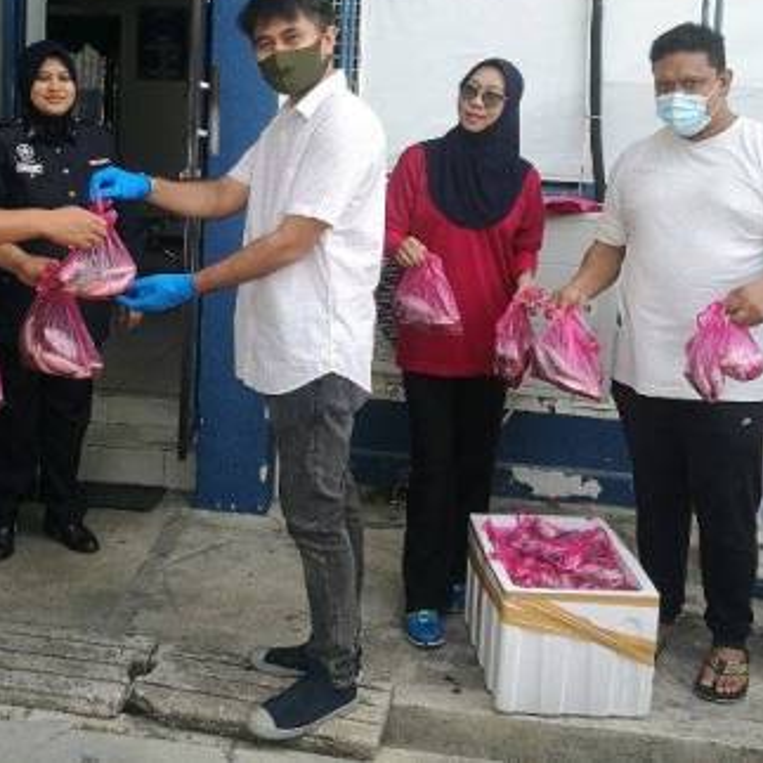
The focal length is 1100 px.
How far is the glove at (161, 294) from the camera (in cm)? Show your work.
Endpoints: (117, 299), (196, 288)
Physical span: about 17.5 cm
Apparent span = sqrt((196 - 117)^2 + (299 - 288)^2) = 80 px
Depth = focal length * physical span / apparent span = 1100 * 17.5 / 80 = 240.6 cm
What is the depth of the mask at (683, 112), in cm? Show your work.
Endpoints: (657, 115), (710, 115)
Physical span: about 13.5 cm
Apparent span = 710 - 657 = 53 px
Depth = focal length * physical span / apparent span = 1100 * 13.5 / 53 = 280.2 cm
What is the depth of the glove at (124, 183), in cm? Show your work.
Endpoints: (88, 183), (152, 184)
Physical span: about 14.7 cm
Apparent span = sqrt((152 - 88)^2 + (184 - 183)^2) = 64 px
Depth = focal length * physical span / apparent span = 1100 * 14.7 / 64 = 252.7 cm
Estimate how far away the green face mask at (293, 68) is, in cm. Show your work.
Endpoints: (257, 63), (329, 63)
Physical span: about 16.2 cm
Apparent span = 329 - 257 = 72 px
Depth = focal length * physical span / apparent span = 1100 * 16.2 / 72 = 247.5 cm
